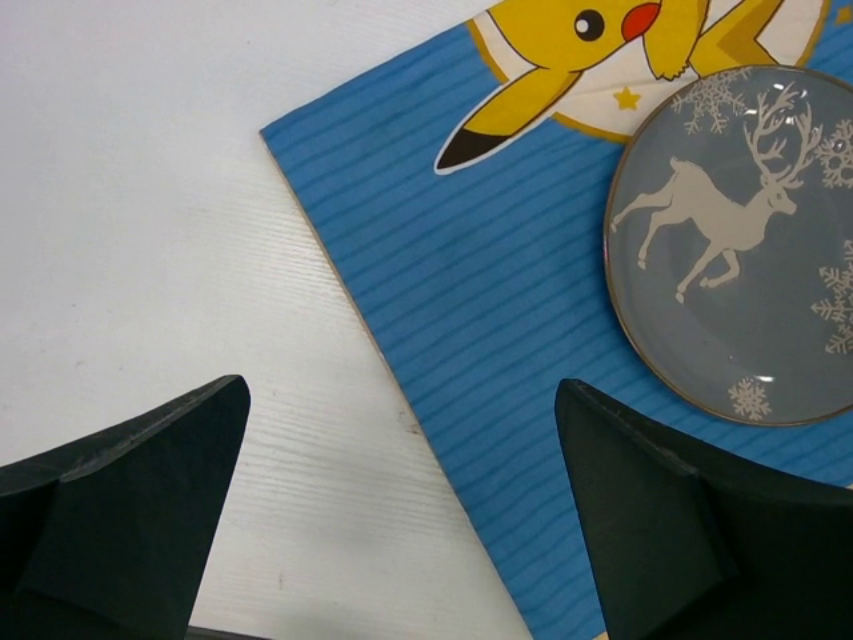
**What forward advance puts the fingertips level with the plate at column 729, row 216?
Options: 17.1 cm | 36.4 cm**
17.1 cm

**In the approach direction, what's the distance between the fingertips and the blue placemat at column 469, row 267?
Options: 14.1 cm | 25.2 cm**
14.1 cm

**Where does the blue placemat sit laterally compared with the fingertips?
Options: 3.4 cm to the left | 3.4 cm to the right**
3.4 cm to the right

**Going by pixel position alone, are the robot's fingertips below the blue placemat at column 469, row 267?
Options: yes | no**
yes

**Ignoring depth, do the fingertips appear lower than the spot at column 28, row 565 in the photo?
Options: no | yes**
no

